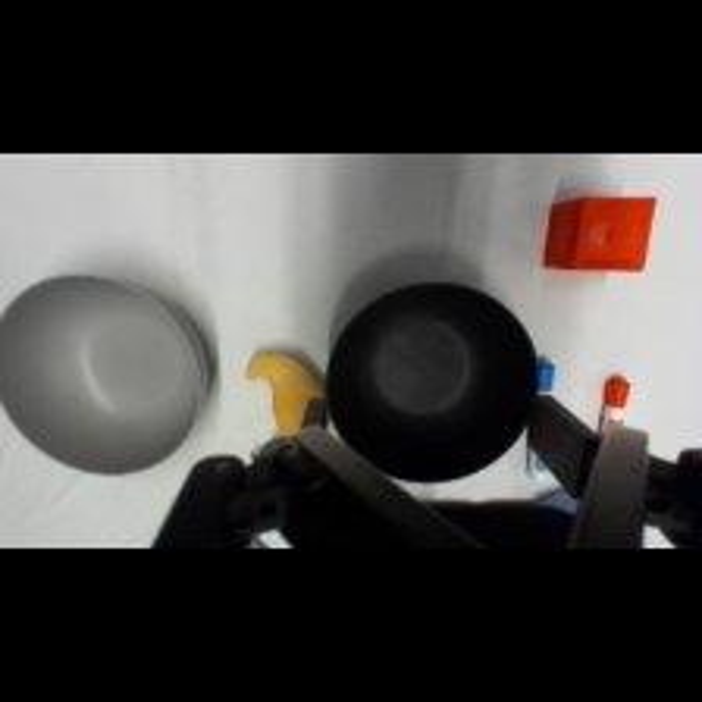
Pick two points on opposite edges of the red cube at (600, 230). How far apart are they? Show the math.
Real span ~ 5.3 cm
Opposite edges: (600, 199), (600, 271)
Apparent span = 271 - 199 = 72 px
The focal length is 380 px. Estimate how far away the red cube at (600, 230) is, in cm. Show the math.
Distance = focal length * real span / apparent span = 380 * 5.3 / 72 = 28.0 cm
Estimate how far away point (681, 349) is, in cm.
36.0
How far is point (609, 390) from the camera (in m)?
0.359
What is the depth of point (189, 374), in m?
0.365
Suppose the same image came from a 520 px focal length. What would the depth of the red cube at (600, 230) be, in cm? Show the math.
Distance = focal length * real span / apparent span = 520 * 5.3 / 72 = 38.3 cm
